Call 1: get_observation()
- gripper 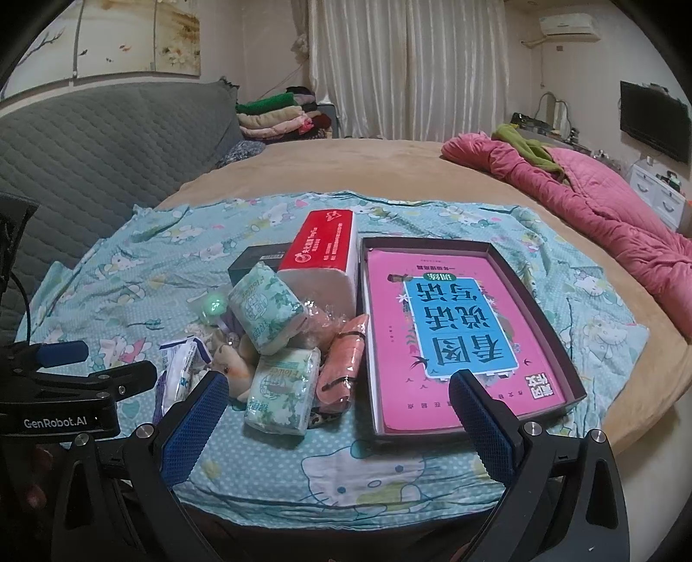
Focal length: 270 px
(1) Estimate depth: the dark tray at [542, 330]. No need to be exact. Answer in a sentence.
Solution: By my estimate, the dark tray at [542, 330] is 26 centimeters from the camera.
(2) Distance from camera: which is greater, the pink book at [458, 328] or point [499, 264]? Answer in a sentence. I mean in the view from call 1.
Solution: Between point [499, 264] and the pink book at [458, 328], the one that lies farther from the camera is point [499, 264].
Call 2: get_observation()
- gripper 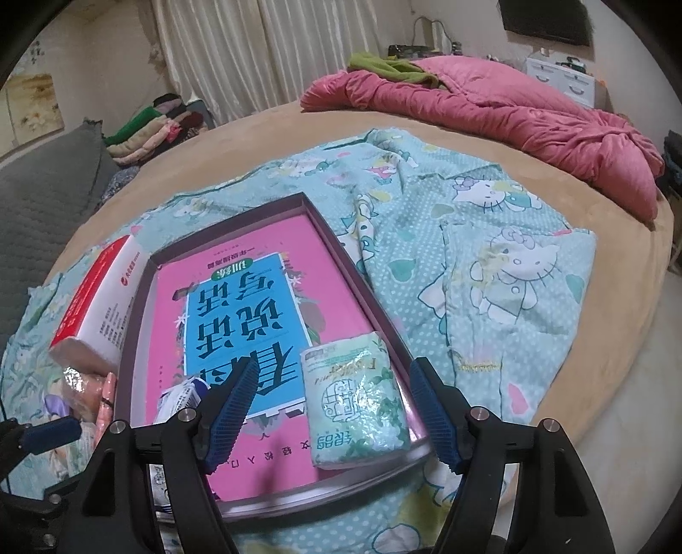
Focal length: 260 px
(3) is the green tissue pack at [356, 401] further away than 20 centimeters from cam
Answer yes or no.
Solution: No
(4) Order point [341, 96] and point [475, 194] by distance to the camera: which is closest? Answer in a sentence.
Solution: Point [341, 96] and point [475, 194] differ in depth, and the closer of them is point [475, 194].
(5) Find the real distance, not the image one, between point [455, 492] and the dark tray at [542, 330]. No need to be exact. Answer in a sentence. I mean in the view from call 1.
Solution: The straight-line distance between point [455, 492] and the dark tray at [542, 330] is 22 centimeters.
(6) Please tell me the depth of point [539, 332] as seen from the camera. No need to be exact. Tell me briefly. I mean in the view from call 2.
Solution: Looking through the camera, point [539, 332] is about 16 centimeters away.
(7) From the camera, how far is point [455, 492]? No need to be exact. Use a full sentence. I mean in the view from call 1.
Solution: The distance between the camera and point [455, 492] comes out to 15 centimeters.
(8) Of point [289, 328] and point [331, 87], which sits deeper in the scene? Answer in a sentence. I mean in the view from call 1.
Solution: Between point [289, 328] and point [331, 87], the one lying at greater depth is point [331, 87].
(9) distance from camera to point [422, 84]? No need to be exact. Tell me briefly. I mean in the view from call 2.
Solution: From the lens, point [422, 84] is about 64 centimeters away.
